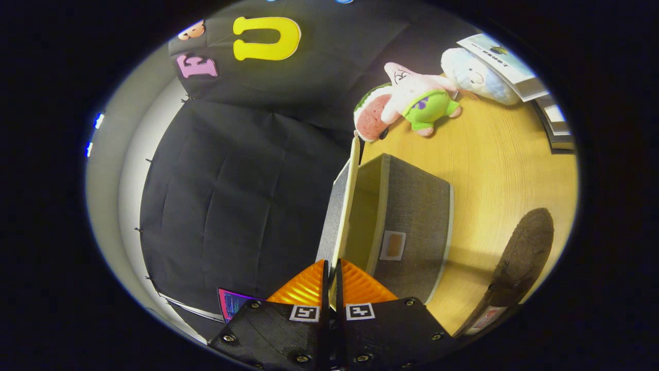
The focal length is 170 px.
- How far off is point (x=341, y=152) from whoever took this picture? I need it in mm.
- Roughly 1087 mm.
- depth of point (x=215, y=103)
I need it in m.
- The depth is 0.811 m.
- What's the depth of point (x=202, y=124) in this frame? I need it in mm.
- I'd say 783 mm.
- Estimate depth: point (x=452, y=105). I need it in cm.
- That's 25.6 cm.
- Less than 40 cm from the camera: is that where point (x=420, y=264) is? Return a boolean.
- True
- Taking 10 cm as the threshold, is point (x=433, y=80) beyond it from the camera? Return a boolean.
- True
